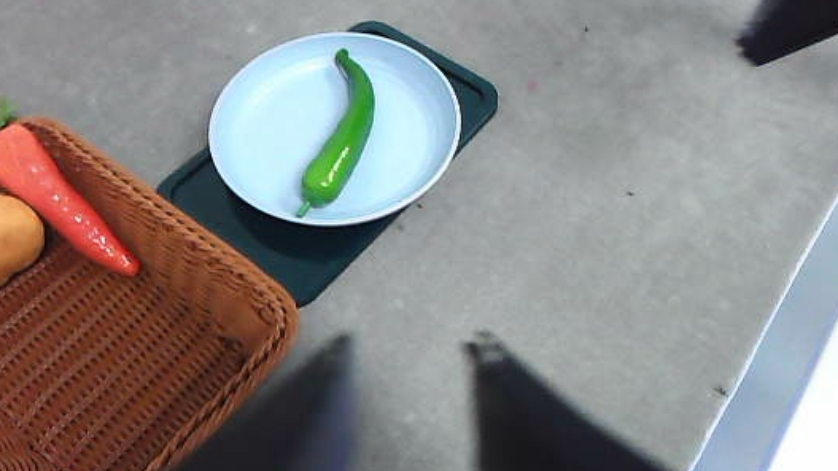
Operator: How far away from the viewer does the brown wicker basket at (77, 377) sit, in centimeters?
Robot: 47.9 centimeters.
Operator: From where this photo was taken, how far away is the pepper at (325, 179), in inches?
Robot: 21.7 inches.
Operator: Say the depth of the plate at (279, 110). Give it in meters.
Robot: 0.615 meters.
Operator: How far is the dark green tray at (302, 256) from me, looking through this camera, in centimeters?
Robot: 53.6 centimeters.
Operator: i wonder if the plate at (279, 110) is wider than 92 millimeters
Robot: Yes.
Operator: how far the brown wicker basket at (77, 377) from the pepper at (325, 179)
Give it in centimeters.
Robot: 21.7 centimeters.
